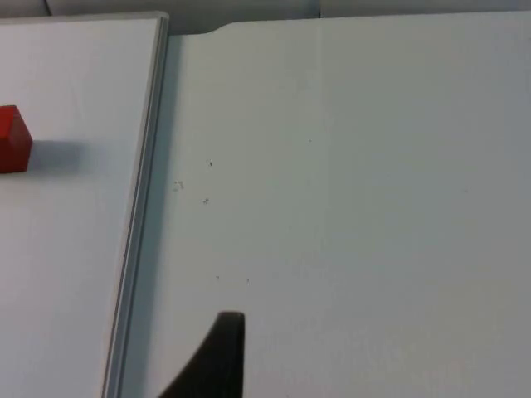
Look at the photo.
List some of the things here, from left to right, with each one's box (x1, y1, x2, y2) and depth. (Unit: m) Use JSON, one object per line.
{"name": "whiteboard", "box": [0, 13, 164, 398], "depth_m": 0.619}
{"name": "whiteboard", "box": [122, 12, 531, 398], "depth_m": 0.506}

